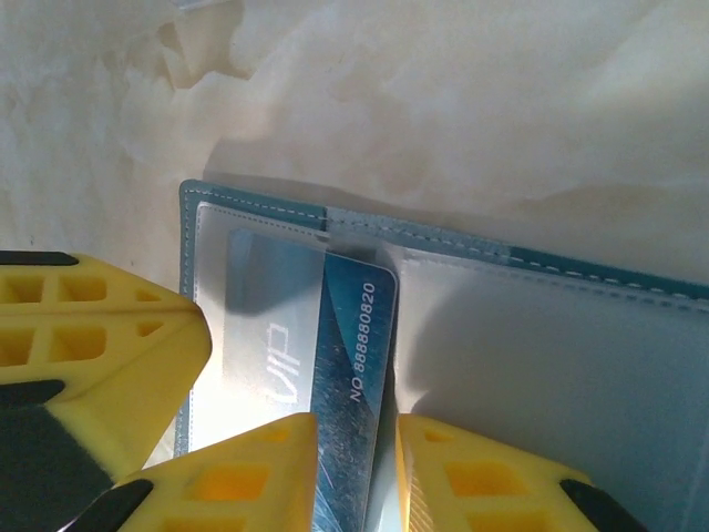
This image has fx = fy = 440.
Give an estimate of the distance between the blue VIP card @ (355, 323) and point (109, 58).
Answer:
About 5.4 in
How do point (274, 210) and point (109, 58) compare, which is closer to the camera?
Answer:
Point (274, 210)
What distance separates point (19, 161) from the camera?
Answer:
About 8.4 in
What distance is the blue VIP card @ (355, 323) from the camera at?
Answer:
About 4.1 in
